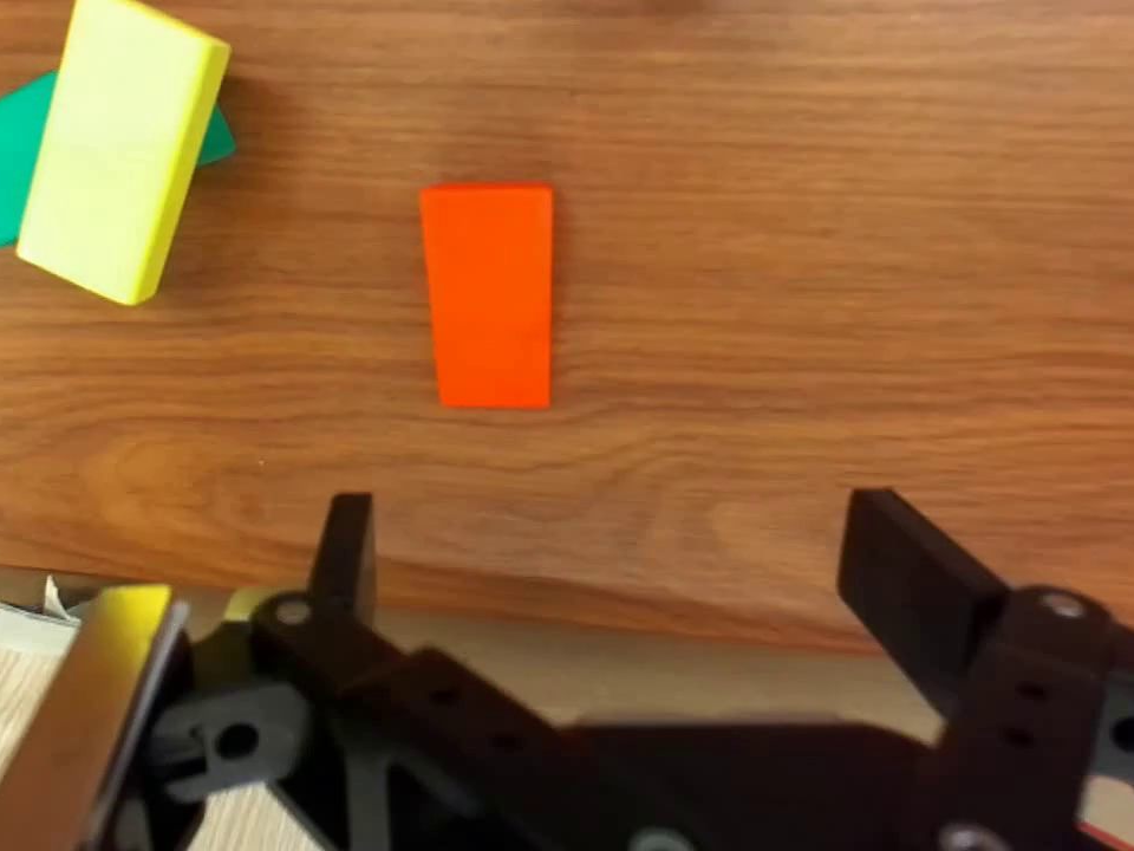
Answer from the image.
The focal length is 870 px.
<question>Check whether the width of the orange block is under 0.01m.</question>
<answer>No.</answer>
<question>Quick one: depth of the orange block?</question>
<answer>0.213m.</answer>
